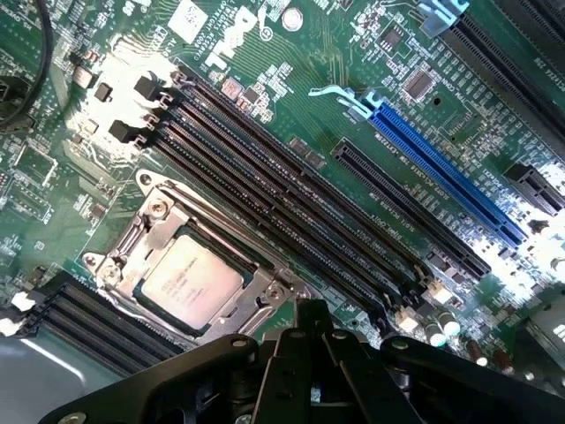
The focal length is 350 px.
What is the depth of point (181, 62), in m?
0.142
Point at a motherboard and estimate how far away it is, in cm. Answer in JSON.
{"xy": [425, 53], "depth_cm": 13.5}
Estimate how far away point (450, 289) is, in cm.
17.1
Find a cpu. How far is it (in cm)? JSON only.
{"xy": [189, 283], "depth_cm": 17.0}
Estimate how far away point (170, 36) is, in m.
0.139
